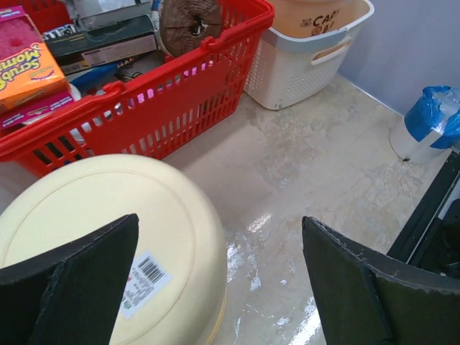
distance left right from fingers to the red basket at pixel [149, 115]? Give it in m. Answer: The TCP must translate sideways to align with the red basket at pixel [149, 115], by 0.118 metres left.
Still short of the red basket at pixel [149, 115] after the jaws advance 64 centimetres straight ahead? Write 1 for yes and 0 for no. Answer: 0
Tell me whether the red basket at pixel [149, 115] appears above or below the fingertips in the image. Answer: In the image, the red basket at pixel [149, 115] is above the fingertips.
